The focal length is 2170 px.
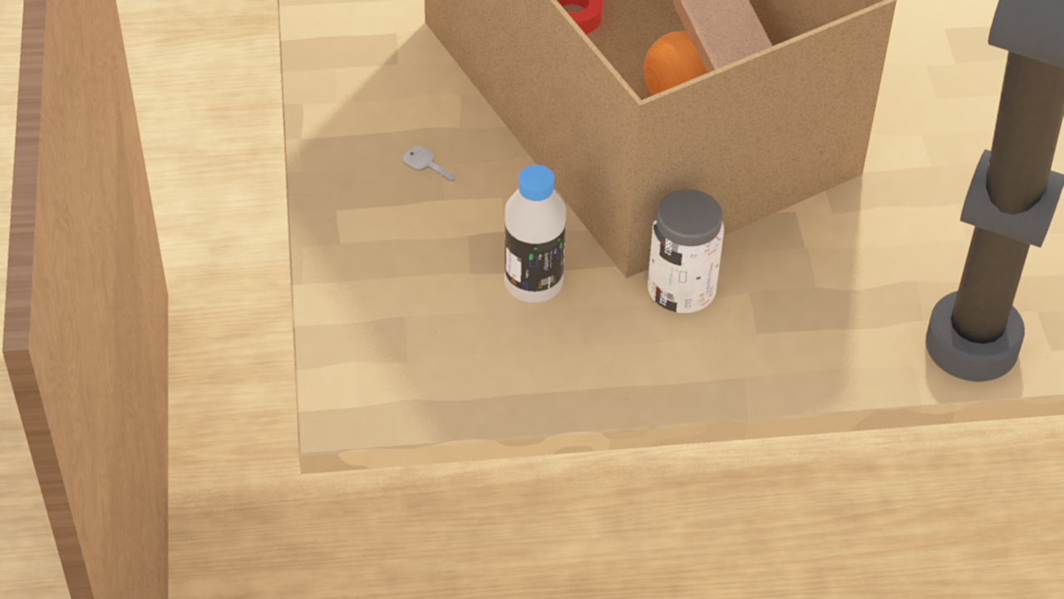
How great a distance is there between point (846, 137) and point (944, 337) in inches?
8.68

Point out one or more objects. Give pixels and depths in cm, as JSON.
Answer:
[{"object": "bottle", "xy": [534, 237], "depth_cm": 185.9}, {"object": "key", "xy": [424, 161], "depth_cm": 202.8}]

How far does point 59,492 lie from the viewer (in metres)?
1.805

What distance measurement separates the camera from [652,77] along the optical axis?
2.039 meters

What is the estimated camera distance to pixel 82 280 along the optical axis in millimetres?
2016

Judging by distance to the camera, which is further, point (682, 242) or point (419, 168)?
point (419, 168)

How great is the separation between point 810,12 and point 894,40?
0.186m

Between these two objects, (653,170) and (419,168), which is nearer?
(653,170)

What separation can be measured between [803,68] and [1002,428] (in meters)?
1.072

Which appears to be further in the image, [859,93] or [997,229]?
[859,93]

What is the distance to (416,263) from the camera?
195.4 cm

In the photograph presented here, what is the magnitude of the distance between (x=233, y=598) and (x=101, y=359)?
585mm

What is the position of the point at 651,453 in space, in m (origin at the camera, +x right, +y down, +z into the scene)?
(0.152, 0.196, 2.763)

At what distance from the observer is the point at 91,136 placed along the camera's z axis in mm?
2164

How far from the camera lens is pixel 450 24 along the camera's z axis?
6.864 ft

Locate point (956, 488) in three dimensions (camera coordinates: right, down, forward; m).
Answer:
(0.534, 0.238, 2.736)

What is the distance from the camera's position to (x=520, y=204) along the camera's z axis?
185.0cm

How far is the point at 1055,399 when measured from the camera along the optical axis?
187.3 centimetres
